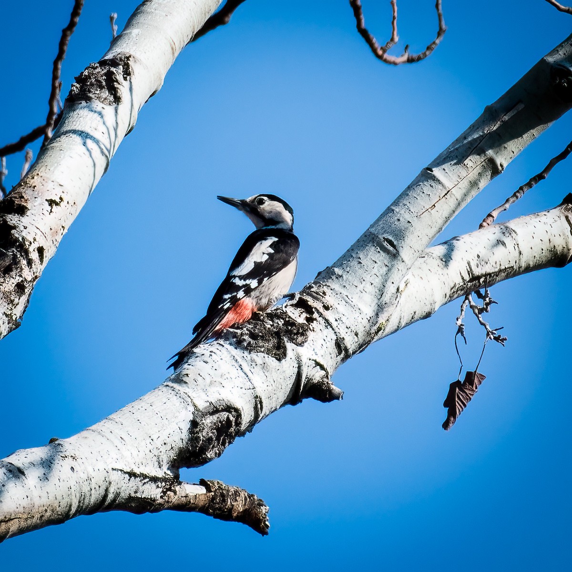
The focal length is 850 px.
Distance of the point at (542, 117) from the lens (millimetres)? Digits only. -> 426
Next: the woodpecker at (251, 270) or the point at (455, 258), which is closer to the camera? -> point at (455, 258)
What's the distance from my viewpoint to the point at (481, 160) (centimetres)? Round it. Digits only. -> 42
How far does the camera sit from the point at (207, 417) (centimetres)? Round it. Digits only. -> 34
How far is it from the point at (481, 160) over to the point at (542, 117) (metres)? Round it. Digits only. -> 0.04
